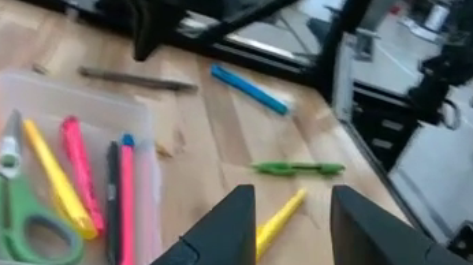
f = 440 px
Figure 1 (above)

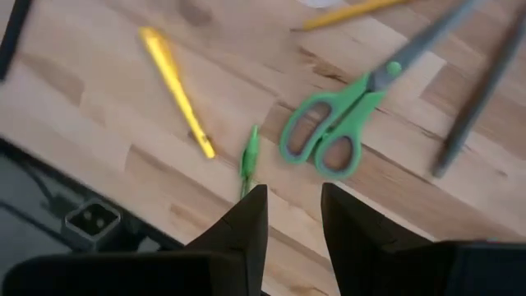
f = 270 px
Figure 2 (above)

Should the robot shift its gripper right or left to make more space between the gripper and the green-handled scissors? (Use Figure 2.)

left

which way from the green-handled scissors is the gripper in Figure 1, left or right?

right

